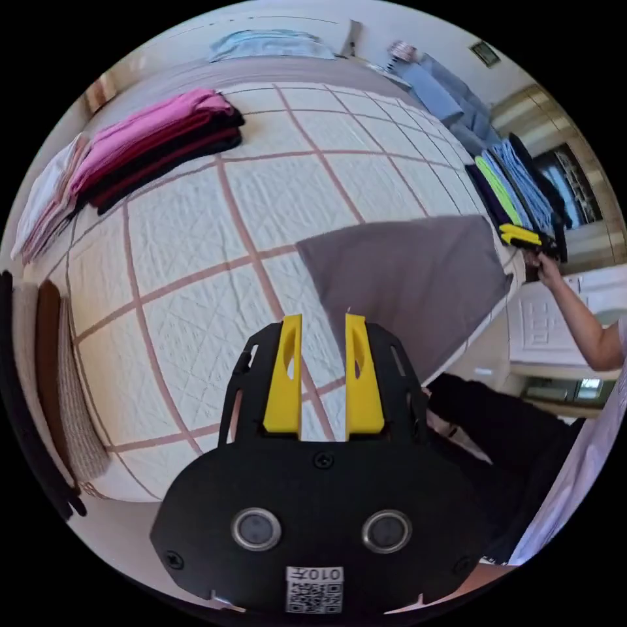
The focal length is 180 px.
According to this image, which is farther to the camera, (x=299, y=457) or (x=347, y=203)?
(x=347, y=203)

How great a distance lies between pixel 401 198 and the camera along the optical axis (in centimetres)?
29.9

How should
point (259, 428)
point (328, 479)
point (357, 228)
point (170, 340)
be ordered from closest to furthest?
point (328, 479) < point (259, 428) < point (170, 340) < point (357, 228)

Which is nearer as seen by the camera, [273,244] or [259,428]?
[259,428]

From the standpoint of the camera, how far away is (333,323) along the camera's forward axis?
0.777ft

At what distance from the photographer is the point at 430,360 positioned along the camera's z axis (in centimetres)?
28.1

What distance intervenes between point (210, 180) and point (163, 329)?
231 mm

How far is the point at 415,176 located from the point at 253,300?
1.515 feet

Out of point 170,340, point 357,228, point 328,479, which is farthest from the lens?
point 357,228

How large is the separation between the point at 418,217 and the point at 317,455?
417mm

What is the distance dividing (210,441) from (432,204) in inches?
24.33

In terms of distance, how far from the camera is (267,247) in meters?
0.227

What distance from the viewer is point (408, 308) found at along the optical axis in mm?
265

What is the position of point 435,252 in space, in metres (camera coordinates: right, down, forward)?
(0.237, -0.132, 0.304)

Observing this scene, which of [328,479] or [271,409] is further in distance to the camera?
[271,409]

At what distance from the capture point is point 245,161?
0.221 metres

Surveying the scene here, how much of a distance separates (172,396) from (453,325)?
480 millimetres

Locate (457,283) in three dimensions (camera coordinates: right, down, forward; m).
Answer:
(0.296, -0.076, 0.310)

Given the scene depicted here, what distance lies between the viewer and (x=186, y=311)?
197 mm

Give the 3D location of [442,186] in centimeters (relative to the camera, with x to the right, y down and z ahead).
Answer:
(35.4, -37.0, 35.5)

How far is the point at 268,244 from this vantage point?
228 millimetres

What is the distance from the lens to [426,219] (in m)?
0.312

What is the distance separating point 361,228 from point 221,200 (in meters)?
0.216
